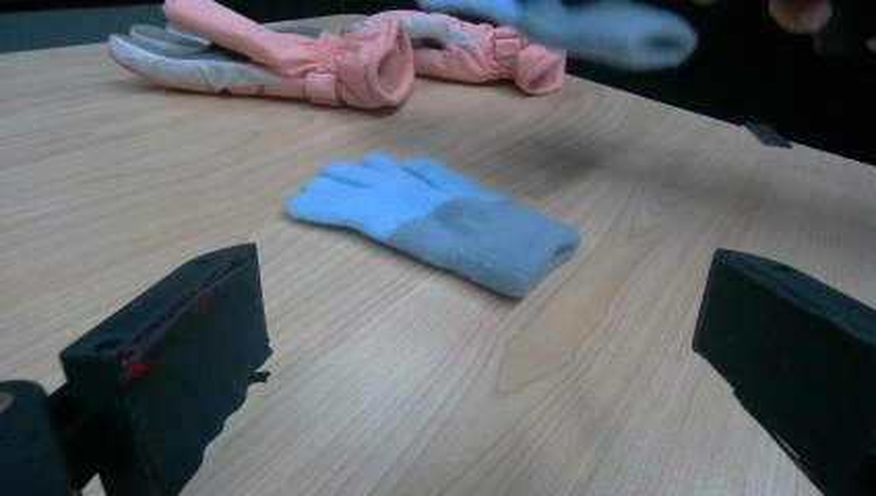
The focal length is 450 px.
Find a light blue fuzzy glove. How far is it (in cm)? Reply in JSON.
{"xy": [412, 203], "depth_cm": 21.8}
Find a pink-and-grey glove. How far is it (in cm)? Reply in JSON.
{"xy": [465, 52], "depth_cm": 38.2}
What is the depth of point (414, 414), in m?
0.142
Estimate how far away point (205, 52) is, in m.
0.317
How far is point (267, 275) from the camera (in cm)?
18.5
